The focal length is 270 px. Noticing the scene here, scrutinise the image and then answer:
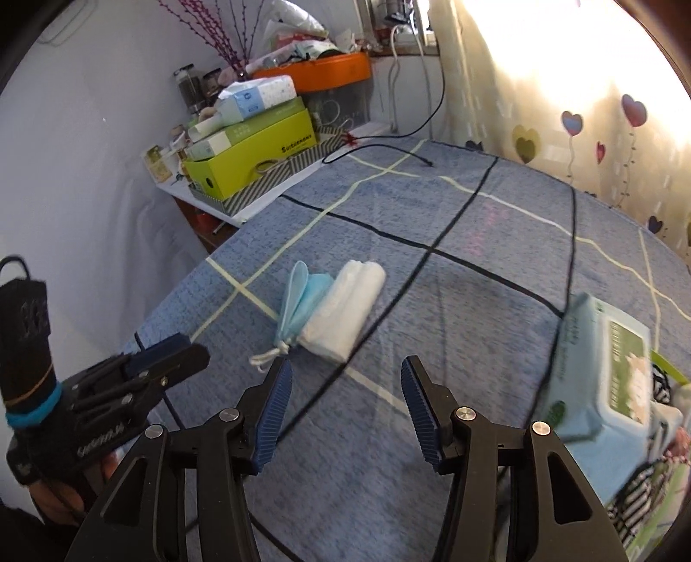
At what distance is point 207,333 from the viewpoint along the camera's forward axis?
273 mm

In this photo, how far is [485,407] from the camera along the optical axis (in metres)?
0.175

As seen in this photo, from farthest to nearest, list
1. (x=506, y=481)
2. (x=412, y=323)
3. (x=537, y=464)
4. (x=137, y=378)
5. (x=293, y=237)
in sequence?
(x=293, y=237)
(x=412, y=323)
(x=506, y=481)
(x=137, y=378)
(x=537, y=464)

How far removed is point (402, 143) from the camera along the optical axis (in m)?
0.476

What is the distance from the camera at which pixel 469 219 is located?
1.001 ft

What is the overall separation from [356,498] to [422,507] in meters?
0.050

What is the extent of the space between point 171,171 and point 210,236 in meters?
0.303

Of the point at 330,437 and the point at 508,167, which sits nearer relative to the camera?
the point at 330,437

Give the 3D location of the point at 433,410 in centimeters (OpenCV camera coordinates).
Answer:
(2.9, 3.9, 7.9)

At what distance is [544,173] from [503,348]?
1.253 ft

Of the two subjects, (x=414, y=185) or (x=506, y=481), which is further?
(x=414, y=185)

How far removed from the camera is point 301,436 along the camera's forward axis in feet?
0.627

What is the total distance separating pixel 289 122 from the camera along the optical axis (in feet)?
1.560

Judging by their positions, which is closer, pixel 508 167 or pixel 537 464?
pixel 537 464

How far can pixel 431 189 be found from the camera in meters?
0.357

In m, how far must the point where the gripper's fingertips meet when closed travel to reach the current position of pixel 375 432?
0.091

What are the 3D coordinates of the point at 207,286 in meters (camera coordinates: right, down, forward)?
(-0.181, -0.010, 0.319)

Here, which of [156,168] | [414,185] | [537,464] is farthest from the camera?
[156,168]

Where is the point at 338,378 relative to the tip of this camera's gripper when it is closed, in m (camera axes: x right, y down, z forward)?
(-0.006, 0.035, 0.088)

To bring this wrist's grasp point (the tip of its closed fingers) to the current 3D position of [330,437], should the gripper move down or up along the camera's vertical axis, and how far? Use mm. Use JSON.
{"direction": "down", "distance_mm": 76}

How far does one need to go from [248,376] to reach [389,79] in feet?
2.314

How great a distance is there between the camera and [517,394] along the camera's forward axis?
17.4cm

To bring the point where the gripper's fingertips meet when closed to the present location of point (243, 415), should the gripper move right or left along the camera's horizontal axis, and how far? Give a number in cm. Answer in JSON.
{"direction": "left", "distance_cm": 3.4}

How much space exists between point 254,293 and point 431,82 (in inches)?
23.67

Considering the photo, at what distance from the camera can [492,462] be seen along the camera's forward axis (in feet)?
0.172

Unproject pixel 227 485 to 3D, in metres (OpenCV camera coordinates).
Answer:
(-0.028, 0.046, 0.047)

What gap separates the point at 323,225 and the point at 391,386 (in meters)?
0.226
